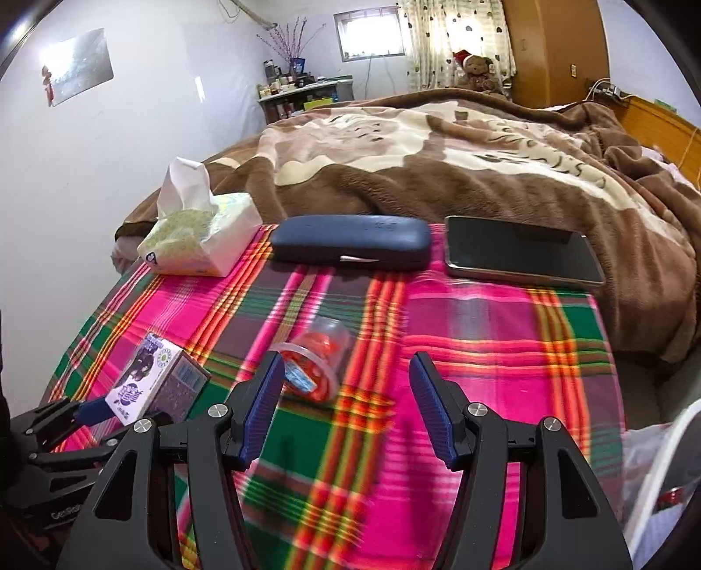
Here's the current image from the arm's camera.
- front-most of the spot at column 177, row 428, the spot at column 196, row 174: the spot at column 177, row 428
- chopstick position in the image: can't see any chopstick
